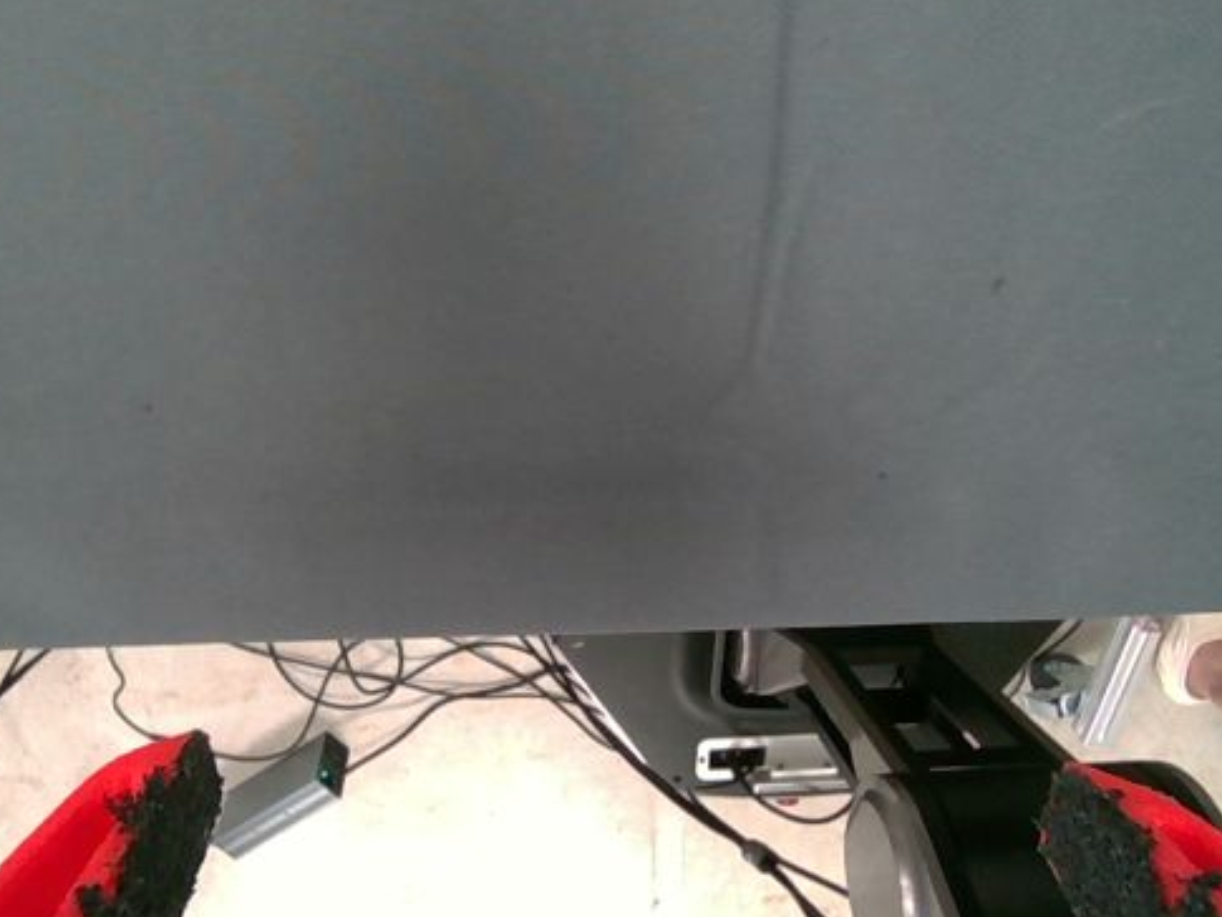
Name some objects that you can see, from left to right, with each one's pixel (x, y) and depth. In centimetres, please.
1. grey power adapter box: [313, 777]; 134.4 cm
2. white power strip: [792, 764]; 102.9 cm

